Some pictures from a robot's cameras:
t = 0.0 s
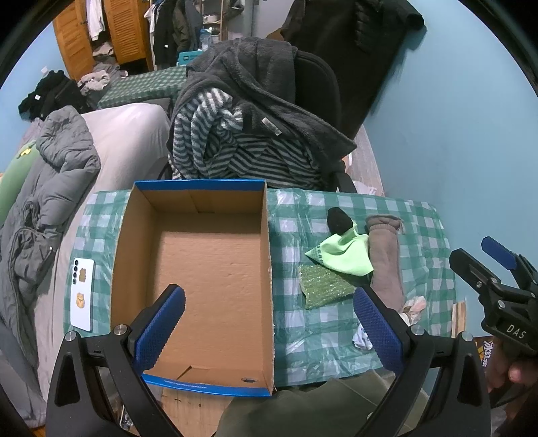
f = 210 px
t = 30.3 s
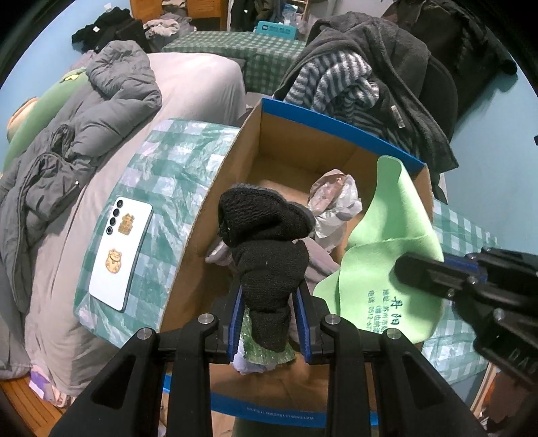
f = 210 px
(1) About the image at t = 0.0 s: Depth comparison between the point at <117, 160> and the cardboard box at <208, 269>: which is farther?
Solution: point at <117, 160>
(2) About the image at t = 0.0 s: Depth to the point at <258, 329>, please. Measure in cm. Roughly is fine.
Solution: 33
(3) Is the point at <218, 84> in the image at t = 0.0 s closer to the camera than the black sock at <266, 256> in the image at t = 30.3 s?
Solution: nope
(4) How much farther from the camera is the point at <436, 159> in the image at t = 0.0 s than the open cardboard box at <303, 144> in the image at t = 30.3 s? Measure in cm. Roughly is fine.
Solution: 23
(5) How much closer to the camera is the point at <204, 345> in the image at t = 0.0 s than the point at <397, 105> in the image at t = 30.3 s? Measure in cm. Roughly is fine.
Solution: 5
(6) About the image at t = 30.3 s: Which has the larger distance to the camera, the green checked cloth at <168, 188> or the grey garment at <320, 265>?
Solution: green checked cloth
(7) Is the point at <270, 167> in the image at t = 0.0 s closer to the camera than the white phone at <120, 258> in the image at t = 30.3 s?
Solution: nope
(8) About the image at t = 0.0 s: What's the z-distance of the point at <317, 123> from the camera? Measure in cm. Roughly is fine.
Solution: 47
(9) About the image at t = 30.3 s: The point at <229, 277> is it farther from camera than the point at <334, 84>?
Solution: nope
